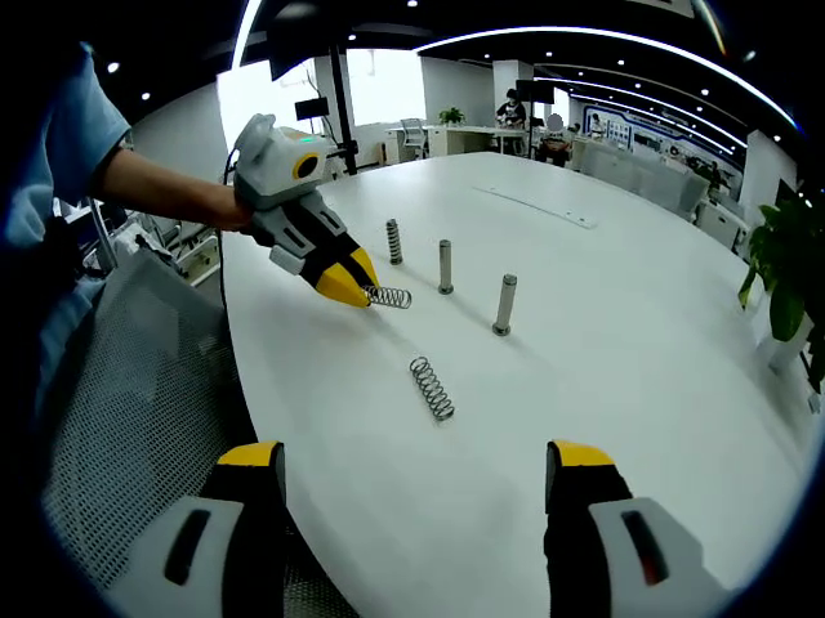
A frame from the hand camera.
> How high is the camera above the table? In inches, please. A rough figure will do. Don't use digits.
Seven inches
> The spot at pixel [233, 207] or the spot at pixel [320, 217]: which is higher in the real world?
The spot at pixel [233, 207]
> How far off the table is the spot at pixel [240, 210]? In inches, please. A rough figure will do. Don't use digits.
Five inches
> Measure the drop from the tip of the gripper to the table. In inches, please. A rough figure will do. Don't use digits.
Two inches
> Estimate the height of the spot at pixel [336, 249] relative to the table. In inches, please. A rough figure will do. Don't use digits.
Three inches
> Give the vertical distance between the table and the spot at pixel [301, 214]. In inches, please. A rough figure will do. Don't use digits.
Four inches
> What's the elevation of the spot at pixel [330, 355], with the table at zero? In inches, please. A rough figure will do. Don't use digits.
Zero inches
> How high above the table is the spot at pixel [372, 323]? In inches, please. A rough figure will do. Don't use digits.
Zero inches
